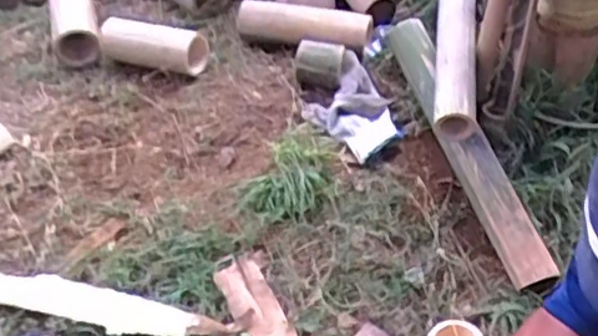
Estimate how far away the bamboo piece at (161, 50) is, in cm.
106.2
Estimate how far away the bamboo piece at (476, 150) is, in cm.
92.5
